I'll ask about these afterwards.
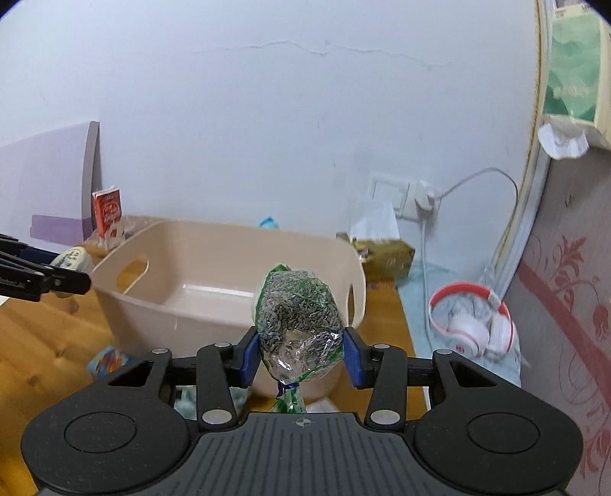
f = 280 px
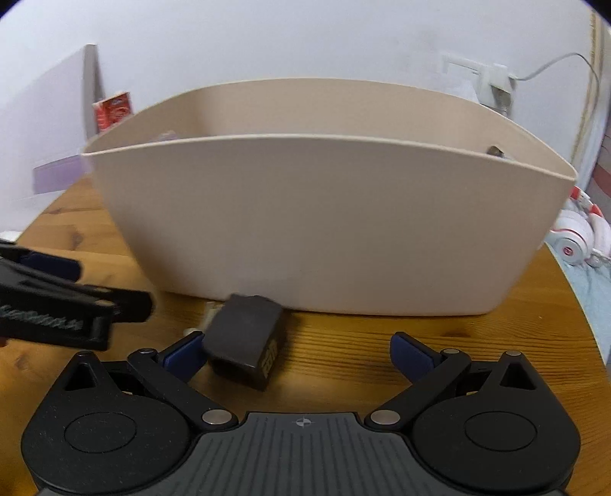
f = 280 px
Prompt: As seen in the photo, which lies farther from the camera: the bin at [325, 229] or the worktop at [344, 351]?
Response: worktop

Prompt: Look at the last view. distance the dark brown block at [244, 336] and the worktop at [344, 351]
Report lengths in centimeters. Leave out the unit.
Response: 6.1

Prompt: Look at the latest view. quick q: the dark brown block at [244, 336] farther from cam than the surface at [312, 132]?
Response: no

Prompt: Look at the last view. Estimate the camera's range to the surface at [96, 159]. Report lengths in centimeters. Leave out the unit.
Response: 10.3

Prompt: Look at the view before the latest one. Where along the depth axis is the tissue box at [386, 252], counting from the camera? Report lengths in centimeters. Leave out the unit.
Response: 50.2

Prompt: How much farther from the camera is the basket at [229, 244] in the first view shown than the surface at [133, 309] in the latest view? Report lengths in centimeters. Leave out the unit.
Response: 27.3

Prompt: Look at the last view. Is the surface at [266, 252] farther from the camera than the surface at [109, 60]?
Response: no

